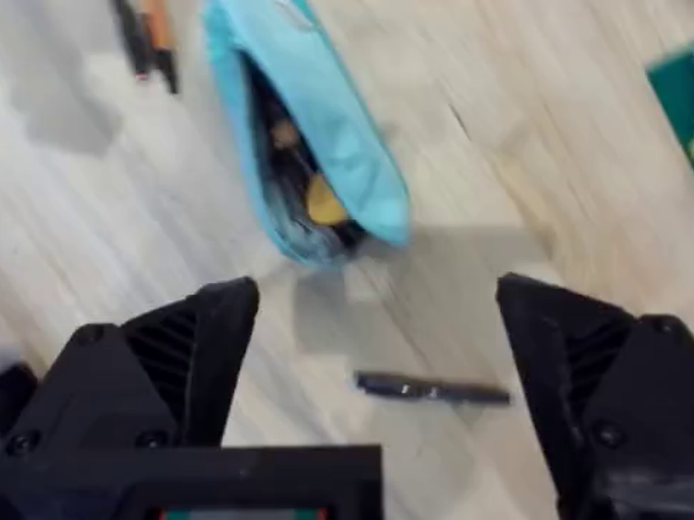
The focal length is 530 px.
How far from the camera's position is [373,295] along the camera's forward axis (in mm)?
438

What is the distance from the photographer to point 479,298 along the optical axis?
435mm

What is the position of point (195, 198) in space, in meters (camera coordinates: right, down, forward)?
(-0.122, -0.050, 0.434)

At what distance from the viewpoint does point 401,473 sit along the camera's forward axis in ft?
1.487

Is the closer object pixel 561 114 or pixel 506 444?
pixel 561 114

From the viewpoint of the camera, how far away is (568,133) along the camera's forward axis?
1.378ft

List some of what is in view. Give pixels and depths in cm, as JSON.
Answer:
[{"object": "bag", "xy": [310, 130], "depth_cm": 33.7}]

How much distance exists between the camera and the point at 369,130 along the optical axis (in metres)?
0.358

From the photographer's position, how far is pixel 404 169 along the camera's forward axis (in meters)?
0.426

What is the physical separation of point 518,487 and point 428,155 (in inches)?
11.60

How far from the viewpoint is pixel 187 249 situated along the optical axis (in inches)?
17.27

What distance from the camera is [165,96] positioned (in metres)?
0.428

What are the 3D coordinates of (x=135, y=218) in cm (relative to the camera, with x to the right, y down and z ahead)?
(-17.1, -3.4, 43.7)

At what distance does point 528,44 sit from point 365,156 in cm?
18.5

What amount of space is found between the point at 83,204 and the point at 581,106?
0.411 m

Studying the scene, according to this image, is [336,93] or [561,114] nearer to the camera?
[336,93]

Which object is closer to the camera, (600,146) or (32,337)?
(600,146)

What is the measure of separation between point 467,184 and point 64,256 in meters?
0.334
